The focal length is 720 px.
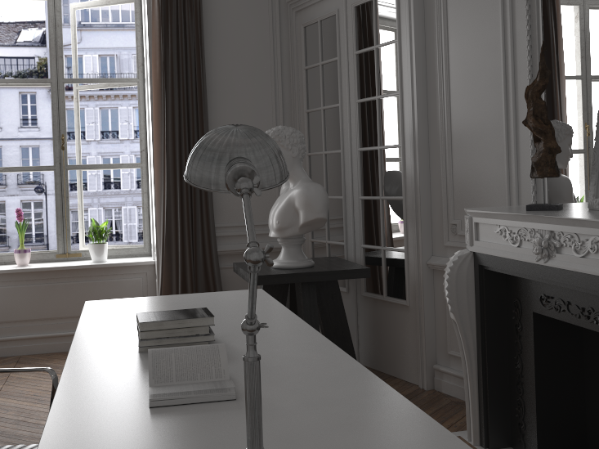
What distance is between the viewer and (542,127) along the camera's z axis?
10.4 ft

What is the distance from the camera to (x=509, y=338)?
11.4 feet

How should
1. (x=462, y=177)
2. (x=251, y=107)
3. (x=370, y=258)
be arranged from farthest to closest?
(x=251, y=107)
(x=370, y=258)
(x=462, y=177)

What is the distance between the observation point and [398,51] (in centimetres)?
451

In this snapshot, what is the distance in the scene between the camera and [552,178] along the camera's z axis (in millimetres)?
3494

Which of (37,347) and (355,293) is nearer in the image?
(355,293)

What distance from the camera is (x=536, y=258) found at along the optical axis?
9.71 feet

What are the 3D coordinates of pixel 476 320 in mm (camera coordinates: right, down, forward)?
(851, 457, 3518)

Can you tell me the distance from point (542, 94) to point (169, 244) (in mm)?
3068

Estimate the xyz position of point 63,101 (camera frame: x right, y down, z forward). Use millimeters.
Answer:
(-1995, -1042, 6015)

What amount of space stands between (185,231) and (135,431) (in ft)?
12.8

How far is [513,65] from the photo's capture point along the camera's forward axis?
3784 millimetres

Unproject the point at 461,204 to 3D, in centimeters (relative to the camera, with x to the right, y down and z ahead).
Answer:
(94, -12, 422)

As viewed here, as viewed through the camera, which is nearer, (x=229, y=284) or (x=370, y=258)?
(x=370, y=258)

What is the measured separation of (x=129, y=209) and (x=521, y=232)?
21.8 ft

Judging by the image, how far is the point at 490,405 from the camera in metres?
3.50

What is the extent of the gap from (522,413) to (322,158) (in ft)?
8.47

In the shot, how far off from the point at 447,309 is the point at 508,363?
0.88 meters

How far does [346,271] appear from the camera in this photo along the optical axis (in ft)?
14.7

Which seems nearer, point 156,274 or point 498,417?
point 498,417

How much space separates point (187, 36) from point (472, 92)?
242 centimetres

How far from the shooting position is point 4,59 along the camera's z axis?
8504 millimetres

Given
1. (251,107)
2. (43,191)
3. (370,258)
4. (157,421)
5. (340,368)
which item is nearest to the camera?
(157,421)
